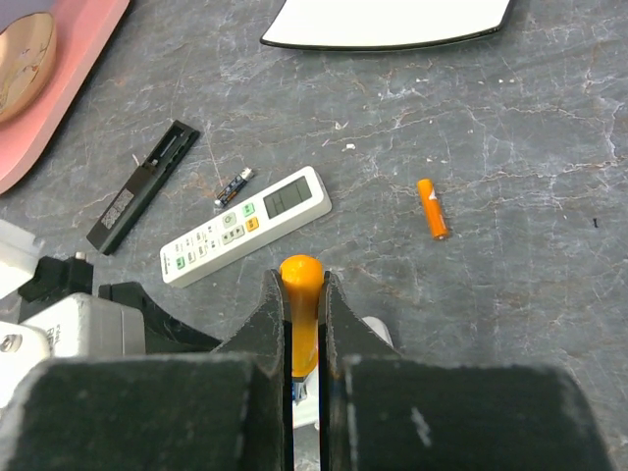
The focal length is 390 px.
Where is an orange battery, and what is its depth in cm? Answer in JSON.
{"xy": [435, 218], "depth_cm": 24.7}
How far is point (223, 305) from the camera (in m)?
0.299
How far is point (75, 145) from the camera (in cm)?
47.6
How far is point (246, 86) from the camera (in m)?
0.383
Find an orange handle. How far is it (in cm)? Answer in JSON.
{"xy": [301, 274], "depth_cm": 12.7}
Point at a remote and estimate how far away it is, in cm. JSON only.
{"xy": [297, 200], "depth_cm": 28.5}
